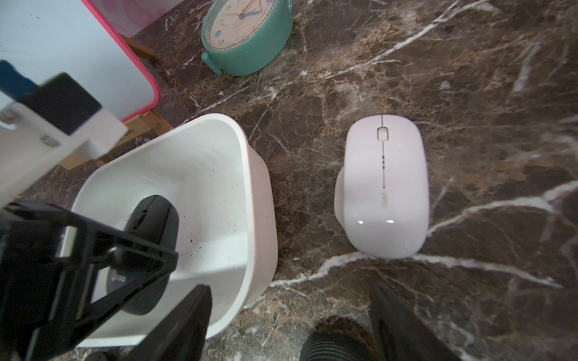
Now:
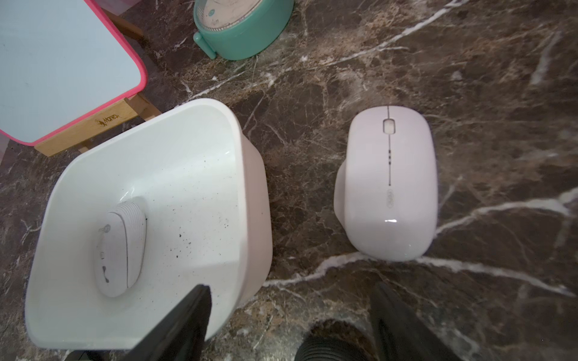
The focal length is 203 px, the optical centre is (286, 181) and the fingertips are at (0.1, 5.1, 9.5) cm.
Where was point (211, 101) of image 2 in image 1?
[219, 115]
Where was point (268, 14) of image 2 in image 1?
[270, 34]
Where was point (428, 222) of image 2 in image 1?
[421, 221]
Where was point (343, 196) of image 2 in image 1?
[342, 199]
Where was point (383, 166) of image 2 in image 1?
[377, 170]
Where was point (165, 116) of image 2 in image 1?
[177, 130]
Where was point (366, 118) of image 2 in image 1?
[361, 127]
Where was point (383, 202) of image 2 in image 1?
[378, 203]
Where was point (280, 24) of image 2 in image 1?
[281, 42]
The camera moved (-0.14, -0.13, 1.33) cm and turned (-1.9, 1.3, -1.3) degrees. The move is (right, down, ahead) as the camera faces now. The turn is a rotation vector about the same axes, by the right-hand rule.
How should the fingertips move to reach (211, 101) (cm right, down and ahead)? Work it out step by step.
In image 1: (219, 115)
Lens distortion: small
Without the rotation = (219, 115) rotated by (1.9, -1.3, 1.3) degrees = (215, 105)
Disparity in x = 215 − 211 = 4 px, too small to triangulate
Depth ≈ 16.2 cm
Right of the camera ≈ -6.0 cm
Down from the camera ≈ -6.0 cm
Offset = (right, down, depth) − fingertips = (-6.0, -6.0, 16.2) − (0.1, 5.1, 9.5) = (-6.1, -11.1, 6.7) cm
If I closed now, would that point be between the fingertips? no
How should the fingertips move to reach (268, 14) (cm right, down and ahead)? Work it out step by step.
In image 1: (270, 34)
Lens distortion: small
Without the rotation = (270, 34) rotated by (1.9, -1.3, 1.3) degrees = (268, 23)
Disparity in y = 23 − 14 = 9 px, too small to triangulate
Depth ≈ 22.3 cm
Right of the camera ≈ -1.9 cm
Down from the camera ≈ -17.1 cm
Offset = (right, down, depth) − fingertips = (-1.9, -17.1, 22.3) − (0.1, 5.1, 9.5) = (-2.0, -22.2, 12.8) cm
If I closed now, would that point be between the fingertips? no
